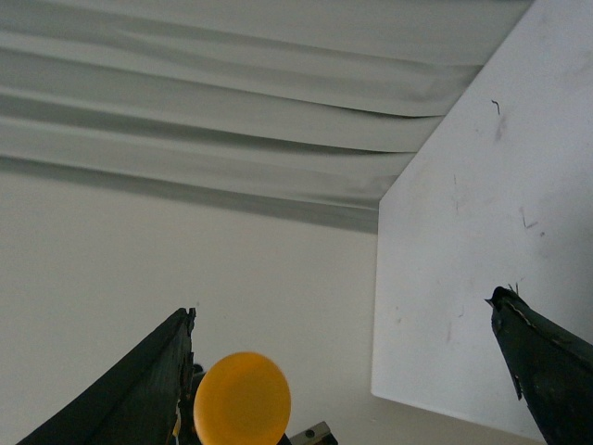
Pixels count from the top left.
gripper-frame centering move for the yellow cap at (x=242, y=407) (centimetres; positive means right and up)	(-2.9, -6.1)
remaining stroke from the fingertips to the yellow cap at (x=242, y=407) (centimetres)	1.2
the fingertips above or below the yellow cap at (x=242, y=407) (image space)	above
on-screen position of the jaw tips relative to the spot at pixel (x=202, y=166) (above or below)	below
